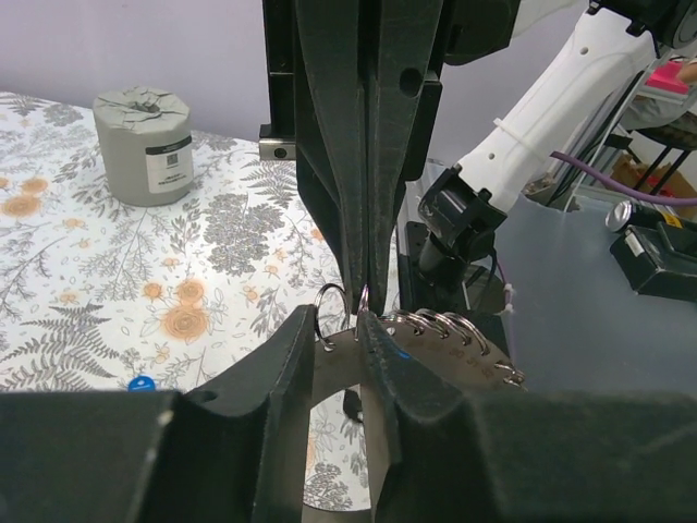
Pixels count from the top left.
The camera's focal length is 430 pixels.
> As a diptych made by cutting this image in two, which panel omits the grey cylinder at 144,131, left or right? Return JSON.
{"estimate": "right"}
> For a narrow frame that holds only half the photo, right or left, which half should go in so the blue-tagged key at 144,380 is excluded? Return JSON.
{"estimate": "right"}
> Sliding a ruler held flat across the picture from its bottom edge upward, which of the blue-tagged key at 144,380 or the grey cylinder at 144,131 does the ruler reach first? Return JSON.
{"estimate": "the blue-tagged key"}
